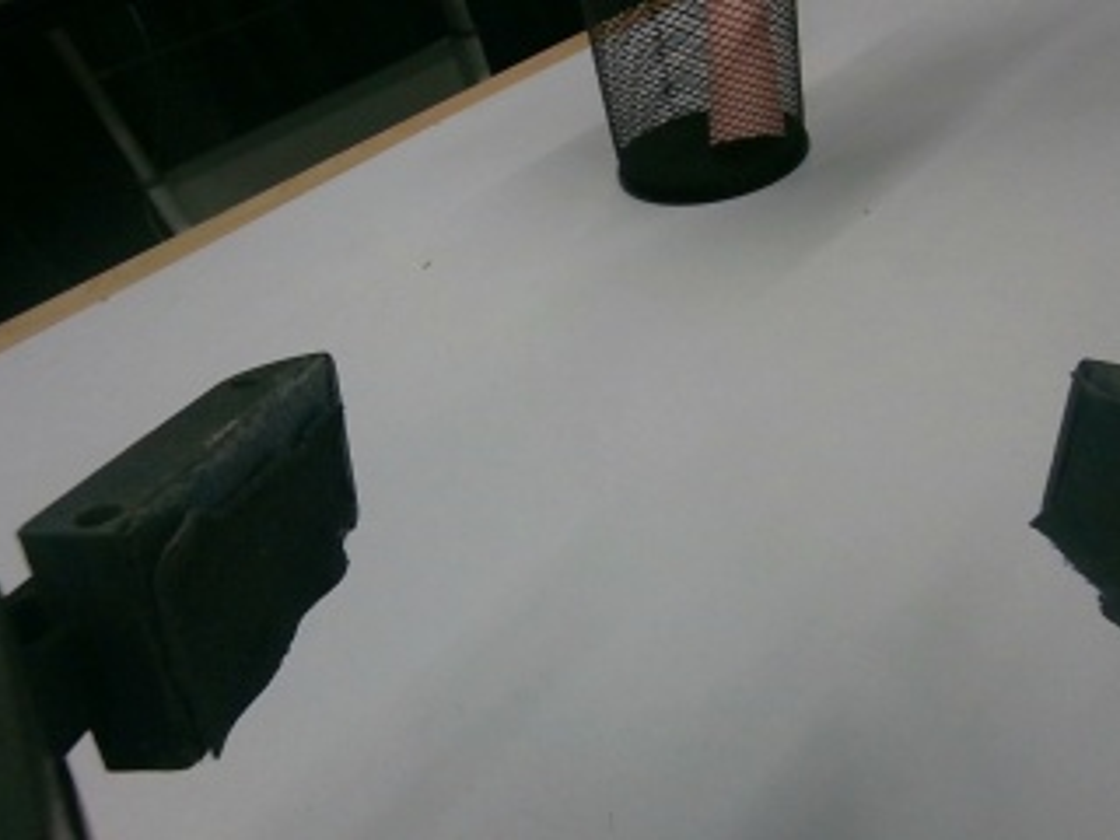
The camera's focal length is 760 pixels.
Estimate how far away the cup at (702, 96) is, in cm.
31.2
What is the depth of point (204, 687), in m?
0.067
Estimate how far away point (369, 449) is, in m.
0.234
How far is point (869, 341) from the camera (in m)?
0.222
